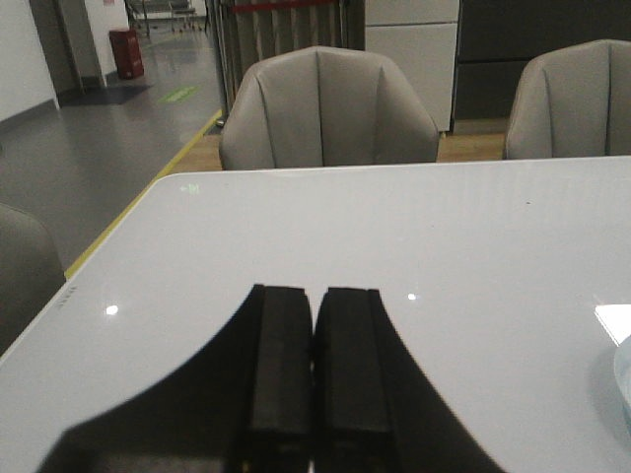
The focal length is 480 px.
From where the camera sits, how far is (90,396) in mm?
433

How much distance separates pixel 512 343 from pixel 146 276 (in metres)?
0.427

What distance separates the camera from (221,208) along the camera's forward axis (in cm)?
77.7

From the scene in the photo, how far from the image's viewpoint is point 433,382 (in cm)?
42.4

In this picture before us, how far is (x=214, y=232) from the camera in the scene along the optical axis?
70.6cm

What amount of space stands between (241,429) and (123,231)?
2.342ft

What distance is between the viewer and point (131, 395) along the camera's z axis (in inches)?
16.98

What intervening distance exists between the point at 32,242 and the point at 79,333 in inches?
11.27

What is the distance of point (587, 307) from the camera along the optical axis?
0.502m

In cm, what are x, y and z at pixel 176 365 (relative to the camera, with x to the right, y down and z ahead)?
(-13.3, 14.3, 46.2)

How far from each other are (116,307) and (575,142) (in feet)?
3.097

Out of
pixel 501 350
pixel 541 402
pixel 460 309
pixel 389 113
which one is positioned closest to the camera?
pixel 541 402

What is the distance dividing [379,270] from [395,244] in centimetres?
6.6

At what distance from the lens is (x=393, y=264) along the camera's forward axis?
598mm

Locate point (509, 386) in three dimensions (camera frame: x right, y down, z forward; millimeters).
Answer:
(164, 147, 415)

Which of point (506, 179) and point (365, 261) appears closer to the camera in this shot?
point (365, 261)

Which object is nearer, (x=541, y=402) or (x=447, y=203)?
(x=541, y=402)

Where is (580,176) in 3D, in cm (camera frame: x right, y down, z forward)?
(43.3, -6.2, 80.1)

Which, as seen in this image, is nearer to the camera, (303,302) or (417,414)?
(417,414)

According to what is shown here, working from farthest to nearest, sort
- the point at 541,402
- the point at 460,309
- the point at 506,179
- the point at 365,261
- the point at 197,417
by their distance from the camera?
1. the point at 506,179
2. the point at 365,261
3. the point at 460,309
4. the point at 541,402
5. the point at 197,417

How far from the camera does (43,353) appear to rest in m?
0.489

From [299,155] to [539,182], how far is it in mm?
550

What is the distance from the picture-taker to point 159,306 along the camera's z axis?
54.8 centimetres
